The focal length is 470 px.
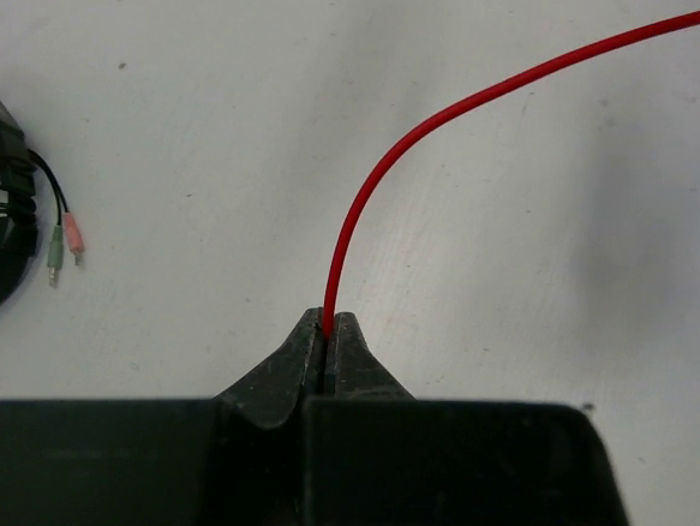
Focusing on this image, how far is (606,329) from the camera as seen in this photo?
0.283 m

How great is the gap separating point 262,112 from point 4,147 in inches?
7.35

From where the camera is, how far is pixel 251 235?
1.100ft

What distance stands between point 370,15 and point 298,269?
214 millimetres

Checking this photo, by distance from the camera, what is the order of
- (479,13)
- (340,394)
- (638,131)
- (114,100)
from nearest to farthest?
(340,394) → (638,131) → (479,13) → (114,100)

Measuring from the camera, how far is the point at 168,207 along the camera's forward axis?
13.86 inches

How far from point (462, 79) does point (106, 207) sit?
11.24 inches

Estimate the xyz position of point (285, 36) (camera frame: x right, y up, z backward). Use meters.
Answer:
(-0.052, 0.183, -0.382)

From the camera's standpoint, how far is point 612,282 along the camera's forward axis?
29.1 cm

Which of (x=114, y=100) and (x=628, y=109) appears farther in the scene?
(x=114, y=100)

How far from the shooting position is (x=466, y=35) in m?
0.357

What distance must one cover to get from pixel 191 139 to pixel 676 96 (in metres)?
0.349

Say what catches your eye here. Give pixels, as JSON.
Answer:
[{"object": "cable", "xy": [382, 169]}]

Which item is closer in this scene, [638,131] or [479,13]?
[638,131]

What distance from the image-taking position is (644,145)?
313 mm

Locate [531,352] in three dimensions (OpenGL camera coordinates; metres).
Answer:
(0.111, -0.055, -0.286)

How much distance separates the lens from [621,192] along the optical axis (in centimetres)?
30.6

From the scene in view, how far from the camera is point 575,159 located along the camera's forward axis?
31.7 centimetres
